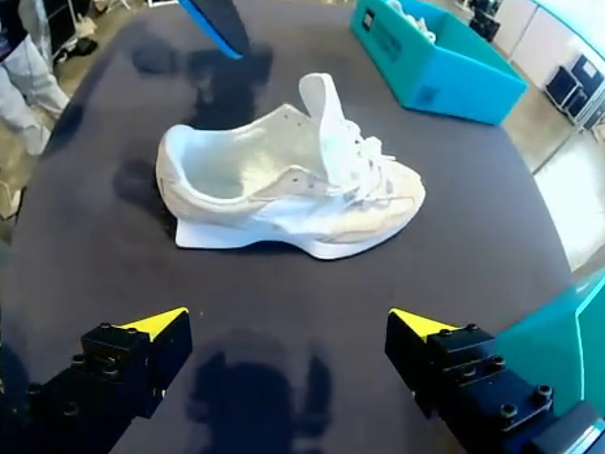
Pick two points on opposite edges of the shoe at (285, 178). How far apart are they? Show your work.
Physical size ≈ 15.1 cm
Edge pixels: (262, 117), (316, 257)
Size in the image = √((316 - 262)² + (257 - 117)²) = 150 px
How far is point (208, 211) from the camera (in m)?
0.216
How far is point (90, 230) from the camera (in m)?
0.269
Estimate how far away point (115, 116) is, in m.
0.362
